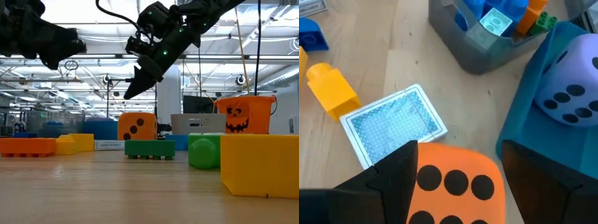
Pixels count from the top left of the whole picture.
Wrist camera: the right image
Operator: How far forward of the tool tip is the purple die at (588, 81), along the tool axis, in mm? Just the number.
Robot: 100
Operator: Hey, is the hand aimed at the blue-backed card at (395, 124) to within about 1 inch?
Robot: nope
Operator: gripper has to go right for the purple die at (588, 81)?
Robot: yep
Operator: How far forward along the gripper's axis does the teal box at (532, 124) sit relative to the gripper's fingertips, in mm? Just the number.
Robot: 140
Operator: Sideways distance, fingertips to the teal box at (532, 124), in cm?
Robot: 10.8 right
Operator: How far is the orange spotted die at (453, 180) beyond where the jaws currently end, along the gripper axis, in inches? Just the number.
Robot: 0.6
